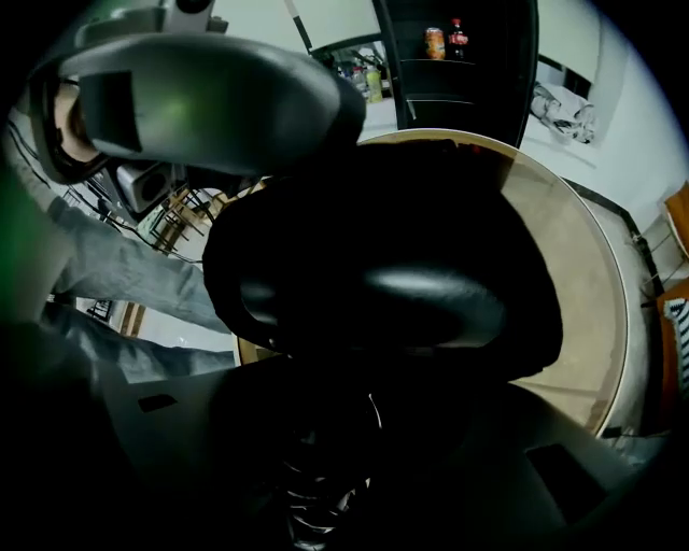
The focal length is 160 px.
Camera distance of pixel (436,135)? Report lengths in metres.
approximately 0.264 metres
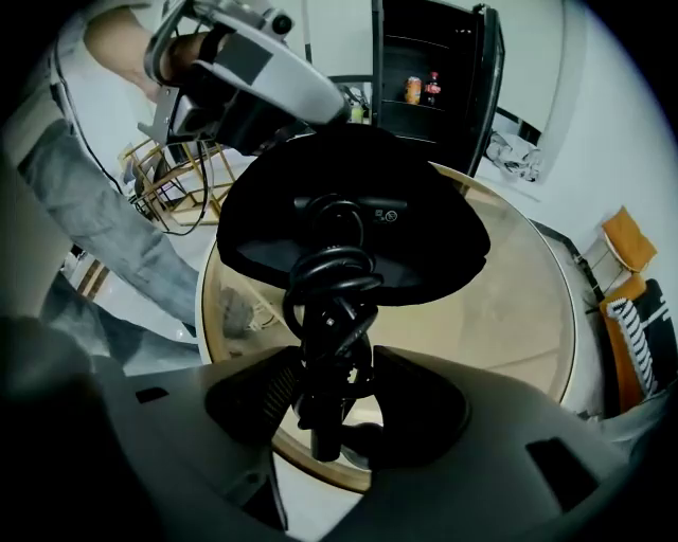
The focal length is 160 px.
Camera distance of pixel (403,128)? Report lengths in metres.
approximately 0.599 metres
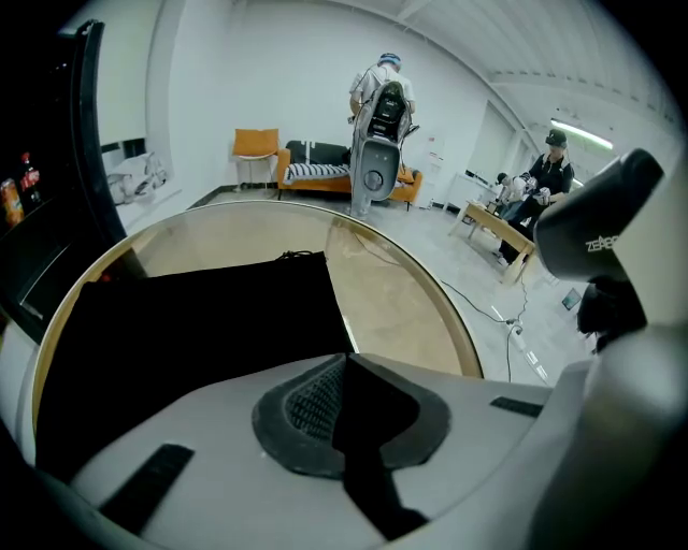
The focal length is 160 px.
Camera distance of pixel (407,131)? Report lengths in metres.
approximately 0.928 metres
